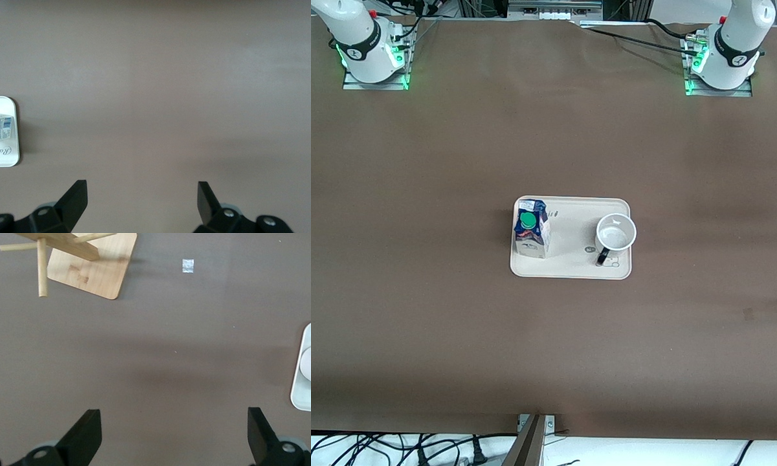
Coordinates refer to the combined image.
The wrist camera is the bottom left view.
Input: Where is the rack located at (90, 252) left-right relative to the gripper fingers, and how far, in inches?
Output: left by 7.5 inches
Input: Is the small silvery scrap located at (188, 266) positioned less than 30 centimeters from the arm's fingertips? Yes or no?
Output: no
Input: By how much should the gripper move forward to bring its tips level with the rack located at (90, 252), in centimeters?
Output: 33.9 centimeters
